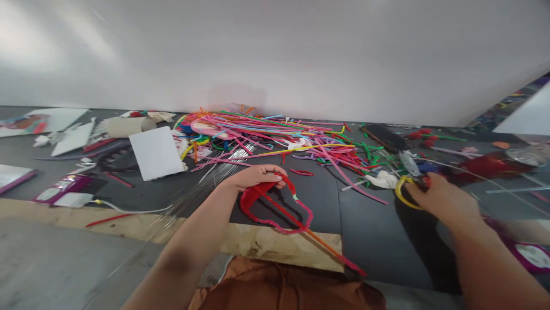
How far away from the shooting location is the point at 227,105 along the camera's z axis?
52.0cm

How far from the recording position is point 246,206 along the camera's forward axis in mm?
320

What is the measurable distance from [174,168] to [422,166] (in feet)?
2.228

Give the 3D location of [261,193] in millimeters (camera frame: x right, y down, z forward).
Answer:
(-16, 116, 317)

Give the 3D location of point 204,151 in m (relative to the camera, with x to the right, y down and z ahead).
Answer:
(-0.207, -0.019, 0.439)

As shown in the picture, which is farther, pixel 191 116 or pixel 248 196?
pixel 191 116

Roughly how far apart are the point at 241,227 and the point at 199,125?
0.408 meters

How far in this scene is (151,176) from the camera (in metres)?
0.371

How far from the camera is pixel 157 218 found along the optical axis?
1.035 ft

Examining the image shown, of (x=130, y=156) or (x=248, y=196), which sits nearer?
(x=248, y=196)

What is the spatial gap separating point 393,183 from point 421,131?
320 mm

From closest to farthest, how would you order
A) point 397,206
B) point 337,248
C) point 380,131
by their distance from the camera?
point 337,248 → point 397,206 → point 380,131

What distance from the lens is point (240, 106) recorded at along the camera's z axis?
52.1cm

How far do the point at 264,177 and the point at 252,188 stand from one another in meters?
0.055

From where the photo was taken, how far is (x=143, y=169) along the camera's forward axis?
0.372 meters

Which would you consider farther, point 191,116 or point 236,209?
point 191,116

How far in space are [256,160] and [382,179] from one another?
0.338m

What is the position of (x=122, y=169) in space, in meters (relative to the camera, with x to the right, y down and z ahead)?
(-0.428, 0.049, 0.396)

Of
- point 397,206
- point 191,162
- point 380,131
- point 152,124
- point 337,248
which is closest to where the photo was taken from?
point 337,248

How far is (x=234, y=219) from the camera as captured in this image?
0.314 meters

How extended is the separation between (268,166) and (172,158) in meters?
0.271

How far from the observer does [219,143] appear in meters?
0.475

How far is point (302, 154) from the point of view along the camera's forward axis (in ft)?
1.400
